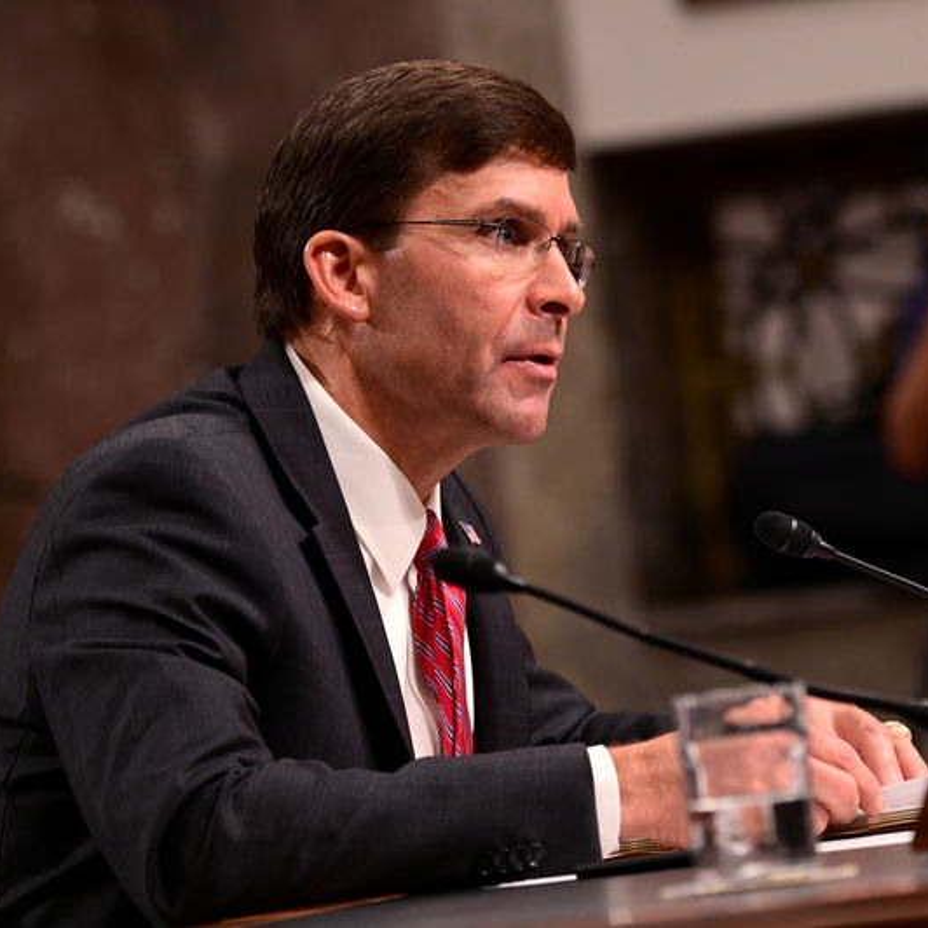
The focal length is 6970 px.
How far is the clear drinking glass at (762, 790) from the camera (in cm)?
355.5
